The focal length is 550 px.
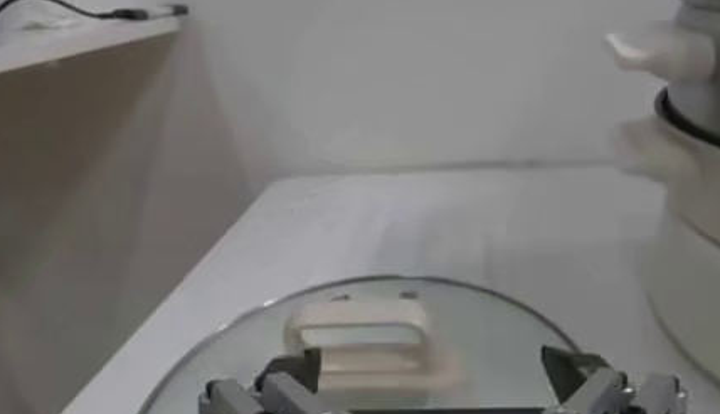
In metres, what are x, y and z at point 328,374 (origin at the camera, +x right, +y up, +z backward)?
(-0.018, -0.098, -0.324)

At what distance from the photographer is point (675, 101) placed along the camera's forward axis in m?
0.32

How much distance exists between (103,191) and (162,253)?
0.12m

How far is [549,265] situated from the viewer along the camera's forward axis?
462 millimetres

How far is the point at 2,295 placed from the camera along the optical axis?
92.7 cm

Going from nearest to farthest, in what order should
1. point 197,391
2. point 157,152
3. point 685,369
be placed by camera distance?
point 685,369
point 197,391
point 157,152

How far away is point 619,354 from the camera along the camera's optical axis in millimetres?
351

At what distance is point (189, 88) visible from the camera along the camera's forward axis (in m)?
0.73

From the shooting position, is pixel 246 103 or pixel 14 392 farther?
pixel 14 392

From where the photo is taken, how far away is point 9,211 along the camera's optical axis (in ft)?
2.81

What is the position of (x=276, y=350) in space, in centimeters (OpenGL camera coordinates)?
(-5.8, -10.2, -39.5)

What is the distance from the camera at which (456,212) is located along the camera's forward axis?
0.58 m

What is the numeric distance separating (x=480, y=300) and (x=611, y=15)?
0.39 m

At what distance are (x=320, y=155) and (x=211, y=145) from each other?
0.15 meters

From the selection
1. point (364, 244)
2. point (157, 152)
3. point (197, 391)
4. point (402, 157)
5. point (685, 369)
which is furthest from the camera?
point (157, 152)

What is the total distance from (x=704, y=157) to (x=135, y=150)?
0.70 meters

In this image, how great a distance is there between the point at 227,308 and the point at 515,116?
40.9 cm

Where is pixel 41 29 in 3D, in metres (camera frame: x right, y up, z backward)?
(-0.345, 0.192, -0.633)

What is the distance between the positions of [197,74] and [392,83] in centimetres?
24.9

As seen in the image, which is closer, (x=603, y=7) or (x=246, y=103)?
(x=603, y=7)

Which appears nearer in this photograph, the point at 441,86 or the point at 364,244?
the point at 364,244

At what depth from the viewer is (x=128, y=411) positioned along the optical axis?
36.6cm

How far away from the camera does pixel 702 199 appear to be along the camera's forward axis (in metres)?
0.29
